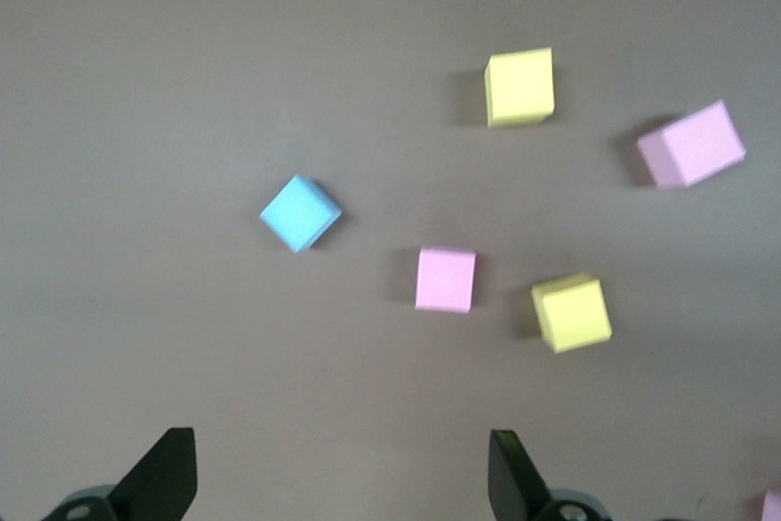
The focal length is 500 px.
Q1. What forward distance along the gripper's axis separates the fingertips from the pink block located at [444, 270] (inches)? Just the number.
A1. 15.1

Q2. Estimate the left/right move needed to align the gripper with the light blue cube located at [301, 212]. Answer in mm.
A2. 70 left

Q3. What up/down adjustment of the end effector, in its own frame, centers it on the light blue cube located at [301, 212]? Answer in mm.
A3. 91 up

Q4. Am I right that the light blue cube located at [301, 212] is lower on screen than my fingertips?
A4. No.

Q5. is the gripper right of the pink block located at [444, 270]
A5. No.

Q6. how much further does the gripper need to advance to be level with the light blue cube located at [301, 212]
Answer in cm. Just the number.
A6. 39.8

